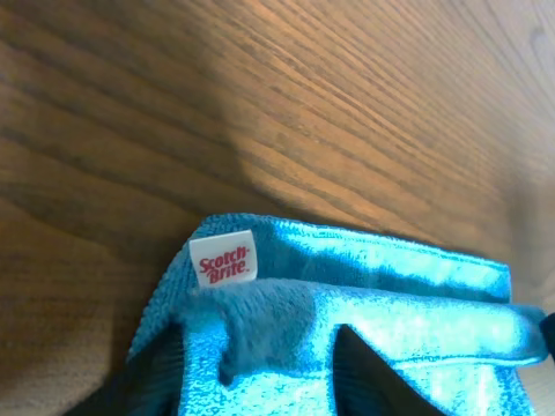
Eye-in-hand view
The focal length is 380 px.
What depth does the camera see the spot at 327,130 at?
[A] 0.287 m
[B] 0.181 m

B

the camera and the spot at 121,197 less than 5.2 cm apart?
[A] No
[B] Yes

A

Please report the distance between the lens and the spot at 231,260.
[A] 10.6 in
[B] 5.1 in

B

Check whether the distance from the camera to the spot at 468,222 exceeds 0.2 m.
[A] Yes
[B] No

A

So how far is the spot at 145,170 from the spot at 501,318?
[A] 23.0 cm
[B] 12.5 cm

A

